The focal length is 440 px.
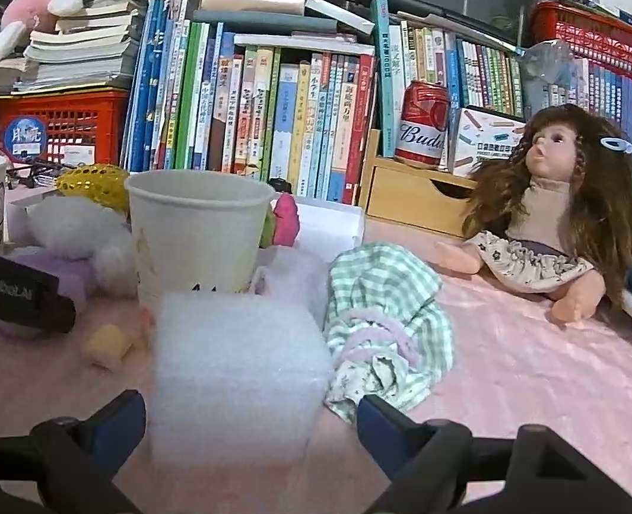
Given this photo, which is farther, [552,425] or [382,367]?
[552,425]

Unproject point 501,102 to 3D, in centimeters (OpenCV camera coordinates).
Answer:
(28.8, -23.7, 60.7)

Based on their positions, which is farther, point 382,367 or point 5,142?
point 5,142

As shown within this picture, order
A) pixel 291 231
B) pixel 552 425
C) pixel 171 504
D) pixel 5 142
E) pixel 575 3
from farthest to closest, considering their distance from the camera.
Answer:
pixel 5 142 → pixel 575 3 → pixel 291 231 → pixel 552 425 → pixel 171 504

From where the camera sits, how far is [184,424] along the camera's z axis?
0.460 feet

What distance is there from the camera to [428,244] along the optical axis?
540 millimetres

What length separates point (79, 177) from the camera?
0.339 meters

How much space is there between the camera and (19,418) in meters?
0.149

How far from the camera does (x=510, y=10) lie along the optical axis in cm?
74.4

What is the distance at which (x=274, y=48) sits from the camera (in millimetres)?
597

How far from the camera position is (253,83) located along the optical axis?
0.617 meters

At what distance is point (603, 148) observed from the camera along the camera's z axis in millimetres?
391

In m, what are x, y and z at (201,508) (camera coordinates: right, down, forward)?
(-0.038, 0.089, 0.135)

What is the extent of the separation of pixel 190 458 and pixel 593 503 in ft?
0.456

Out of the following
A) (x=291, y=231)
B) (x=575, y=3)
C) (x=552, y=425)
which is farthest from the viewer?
(x=575, y=3)

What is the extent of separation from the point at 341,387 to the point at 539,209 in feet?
1.154

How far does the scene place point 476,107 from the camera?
0.567 metres

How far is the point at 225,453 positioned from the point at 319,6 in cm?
60.4

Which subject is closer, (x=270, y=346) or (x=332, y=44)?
(x=270, y=346)

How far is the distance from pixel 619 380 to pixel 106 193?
448 mm

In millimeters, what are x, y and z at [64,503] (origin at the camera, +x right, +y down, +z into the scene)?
(-38, 38, 53)

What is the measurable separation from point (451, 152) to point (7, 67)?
0.695 meters

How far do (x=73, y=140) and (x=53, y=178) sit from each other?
0.089 metres
